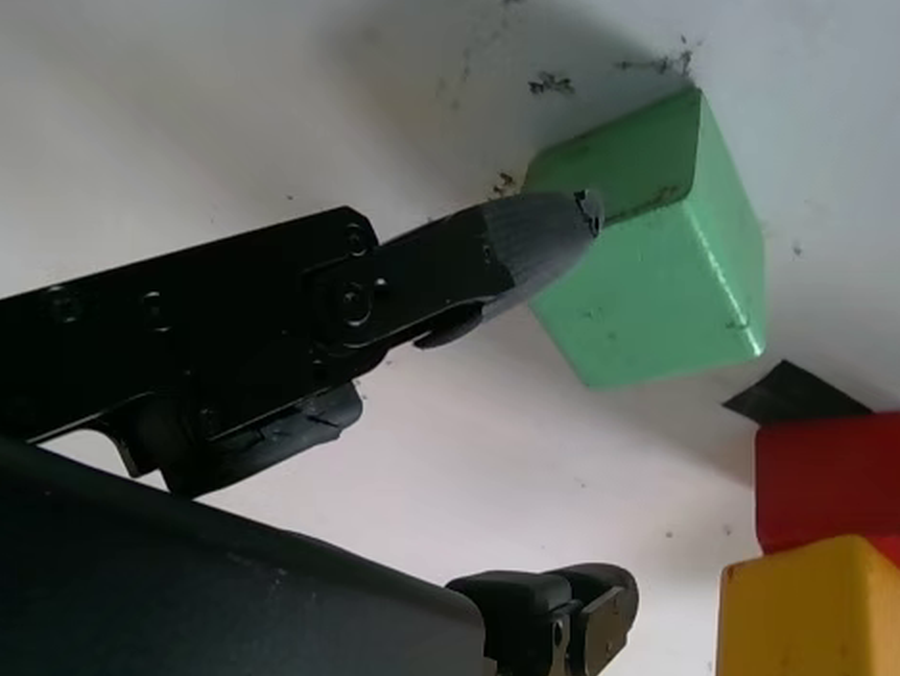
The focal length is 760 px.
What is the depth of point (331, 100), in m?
0.216
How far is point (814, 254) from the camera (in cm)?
21.2
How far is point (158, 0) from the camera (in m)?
0.206
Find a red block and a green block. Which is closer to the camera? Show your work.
Red block: at (833, 477), depth ≈ 23.9 cm
Green block: at (663, 300), depth ≈ 17.8 cm
Compare the depths: 17.8 < 23.9
Closer to the camera: green block
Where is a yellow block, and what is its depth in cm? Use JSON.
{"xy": [833, 675], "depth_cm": 19.7}
